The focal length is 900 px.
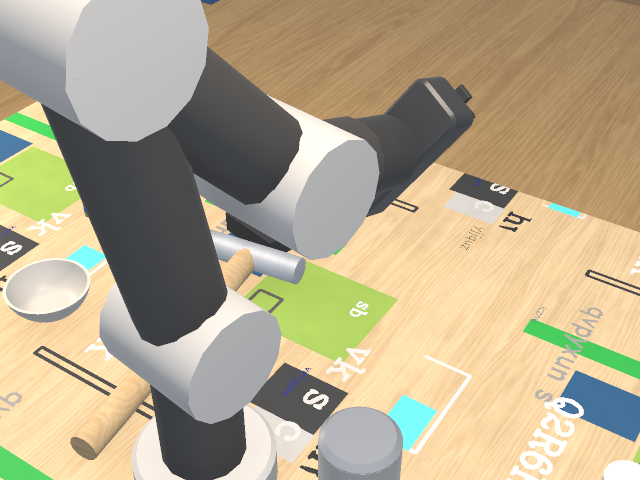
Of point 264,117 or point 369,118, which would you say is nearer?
point 264,117

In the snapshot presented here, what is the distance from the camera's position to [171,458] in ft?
2.119

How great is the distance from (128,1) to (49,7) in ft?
0.110

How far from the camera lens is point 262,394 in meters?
0.765

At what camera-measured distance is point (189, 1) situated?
420 millimetres

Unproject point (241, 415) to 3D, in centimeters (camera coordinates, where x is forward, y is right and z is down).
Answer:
(64.6, -5.6, 12.6)

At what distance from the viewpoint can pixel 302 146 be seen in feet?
1.787

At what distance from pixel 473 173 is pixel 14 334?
5.346 feet

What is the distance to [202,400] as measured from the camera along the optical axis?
568 mm

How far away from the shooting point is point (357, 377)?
78.1 centimetres

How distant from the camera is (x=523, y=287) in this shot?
874 millimetres

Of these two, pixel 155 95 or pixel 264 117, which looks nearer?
pixel 155 95

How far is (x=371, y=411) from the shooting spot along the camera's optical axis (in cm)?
57.5

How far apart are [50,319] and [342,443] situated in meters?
0.368

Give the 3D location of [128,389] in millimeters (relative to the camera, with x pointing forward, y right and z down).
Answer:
(736, -156, 122)

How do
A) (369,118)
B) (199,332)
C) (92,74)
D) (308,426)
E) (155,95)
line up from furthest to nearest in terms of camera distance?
(308,426), (369,118), (199,332), (155,95), (92,74)

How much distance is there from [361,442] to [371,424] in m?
0.016
